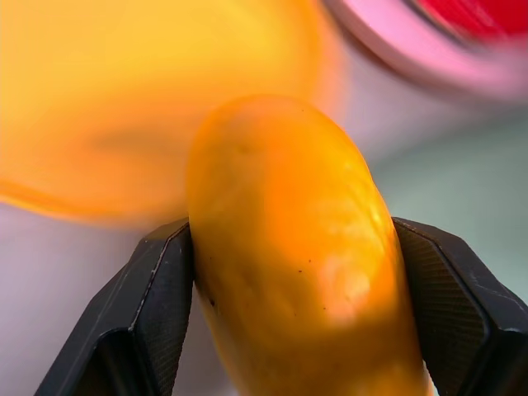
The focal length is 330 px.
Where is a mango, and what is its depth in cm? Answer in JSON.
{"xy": [289, 247], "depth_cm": 6.9}
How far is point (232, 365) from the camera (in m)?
0.077
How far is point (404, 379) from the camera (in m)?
0.070
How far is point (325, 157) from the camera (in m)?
0.080
